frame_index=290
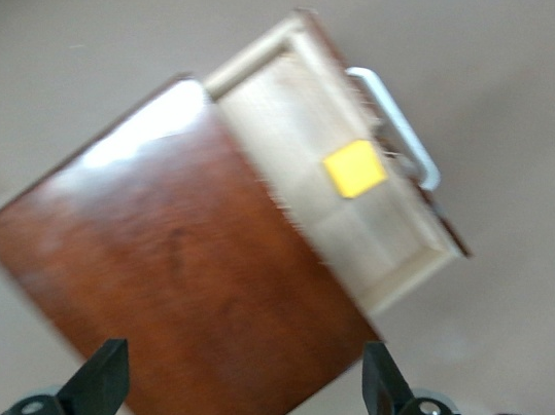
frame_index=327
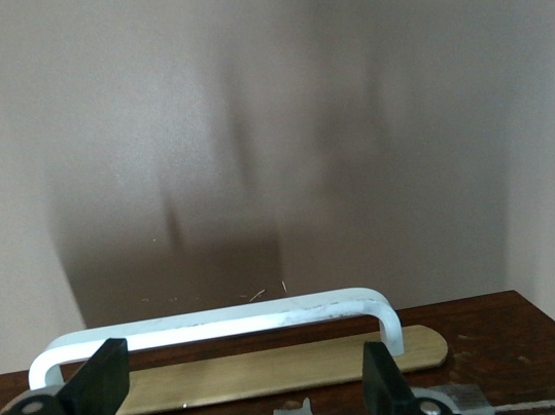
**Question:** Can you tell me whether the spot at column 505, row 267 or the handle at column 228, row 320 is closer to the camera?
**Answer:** handle at column 228, row 320

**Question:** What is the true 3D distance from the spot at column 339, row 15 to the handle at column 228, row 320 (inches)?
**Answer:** 8.5

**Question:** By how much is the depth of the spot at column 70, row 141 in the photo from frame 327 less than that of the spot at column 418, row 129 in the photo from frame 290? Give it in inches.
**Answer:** 12.7

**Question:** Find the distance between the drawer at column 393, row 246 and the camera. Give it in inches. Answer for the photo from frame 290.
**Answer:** 20.0

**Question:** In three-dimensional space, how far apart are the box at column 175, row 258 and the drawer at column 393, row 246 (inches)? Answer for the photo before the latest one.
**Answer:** 10.8

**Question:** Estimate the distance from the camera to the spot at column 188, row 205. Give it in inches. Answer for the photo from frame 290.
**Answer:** 15.1

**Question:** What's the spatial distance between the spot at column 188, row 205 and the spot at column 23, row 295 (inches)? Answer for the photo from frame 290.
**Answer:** 7.2

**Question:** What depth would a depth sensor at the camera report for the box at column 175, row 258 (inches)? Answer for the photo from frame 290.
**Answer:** 15.4

